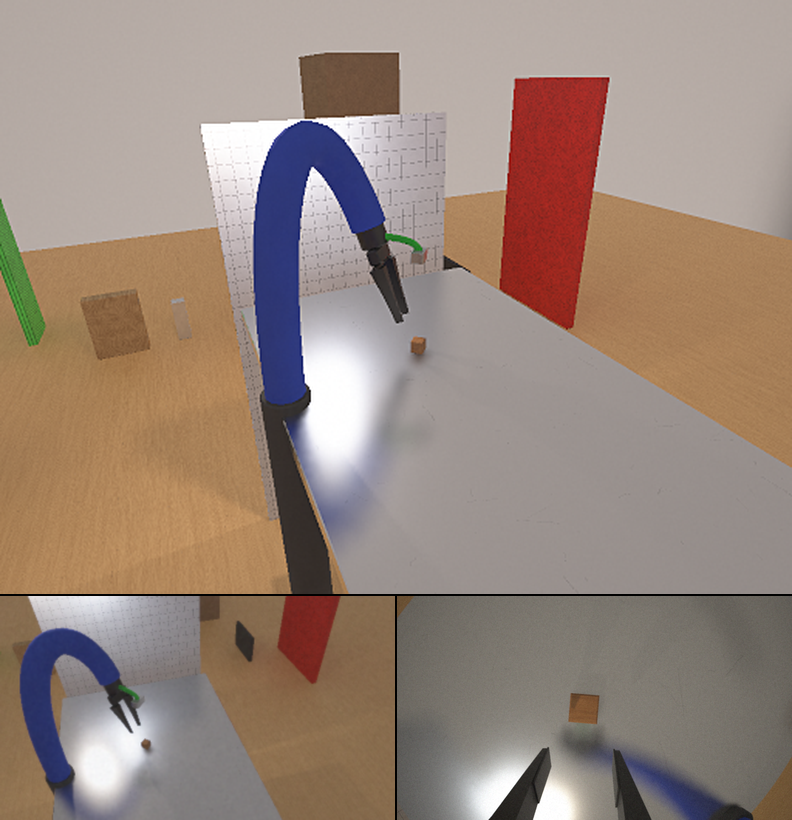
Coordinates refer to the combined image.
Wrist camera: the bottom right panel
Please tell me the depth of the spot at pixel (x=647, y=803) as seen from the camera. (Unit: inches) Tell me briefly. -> From where the picture was taken, the spot at pixel (x=647, y=803) is about 8 in away.
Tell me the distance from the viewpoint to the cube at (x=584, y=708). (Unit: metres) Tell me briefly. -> The cube at (x=584, y=708) appears at a camera distance of 0.17 m.
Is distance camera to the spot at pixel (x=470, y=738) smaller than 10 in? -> Yes
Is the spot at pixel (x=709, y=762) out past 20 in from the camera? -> No
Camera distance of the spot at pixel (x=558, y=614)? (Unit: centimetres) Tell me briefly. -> In camera coordinates, the spot at pixel (x=558, y=614) has a depth of 20 cm.
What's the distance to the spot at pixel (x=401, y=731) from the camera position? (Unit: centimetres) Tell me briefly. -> The spot at pixel (x=401, y=731) appears at a camera distance of 19 cm.
